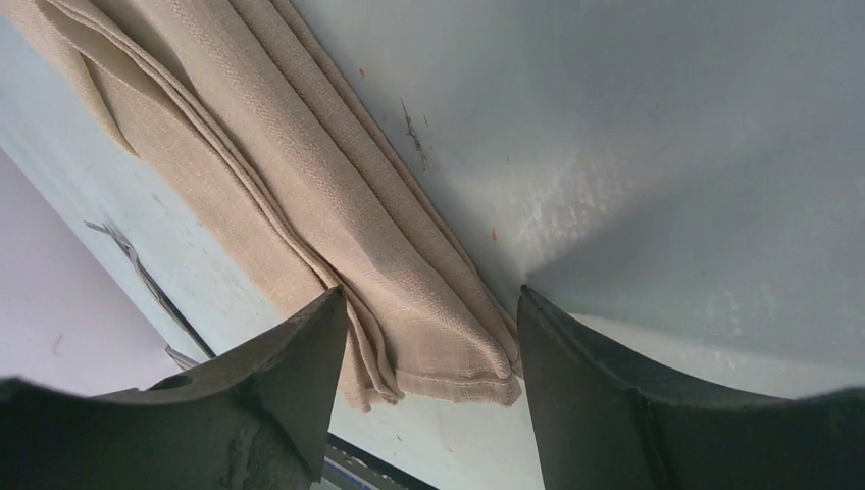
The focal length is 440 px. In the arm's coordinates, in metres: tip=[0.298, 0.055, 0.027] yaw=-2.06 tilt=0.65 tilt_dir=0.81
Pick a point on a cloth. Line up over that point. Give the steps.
Cloth: pixel (211, 86)
Where the gripper would land: (455, 270)
Error right in the picture ≈ -0.116 m
Error up in the picture ≈ 0.043 m
Picture right, in the arm's axes = (cos(yaw), sin(yaw)) = (cos(-2.06), sin(-2.06)) = (-0.470, -0.883)
Picture up, in the arm's axes = (-sin(yaw), cos(yaw)) = (0.883, -0.470)
Move = error right · picture right + error up · picture up = -0.116 · (-0.470, -0.883) + 0.043 · (0.883, -0.470) = (0.092, 0.082) m
Goal = tip + move = (0.298, 0.055) + (0.092, 0.082) = (0.390, 0.137) m
Length of the move = √(0.092² + 0.082²) = 0.123 m
Lined up before the move (within 0.02 m)? 0.123 ≥ 0.02, so no
